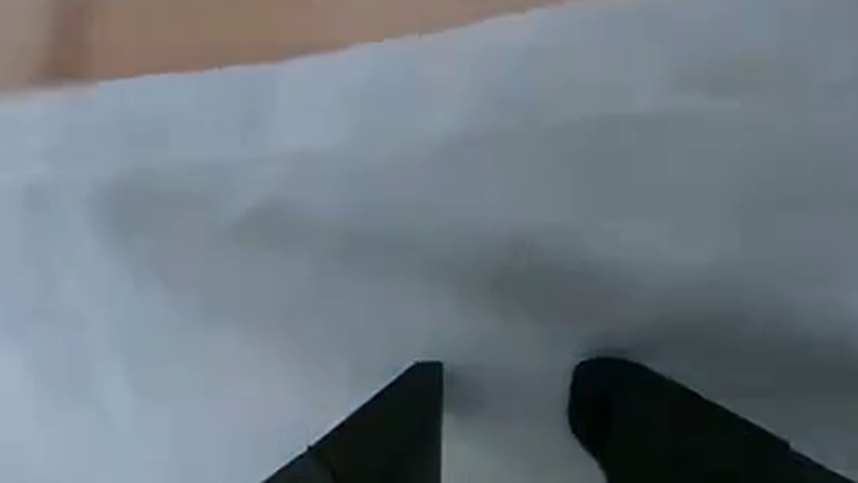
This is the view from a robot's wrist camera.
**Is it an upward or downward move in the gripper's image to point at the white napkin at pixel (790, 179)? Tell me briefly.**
Up in the wrist-cam view.

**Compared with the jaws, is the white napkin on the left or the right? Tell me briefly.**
Confirmed: right.

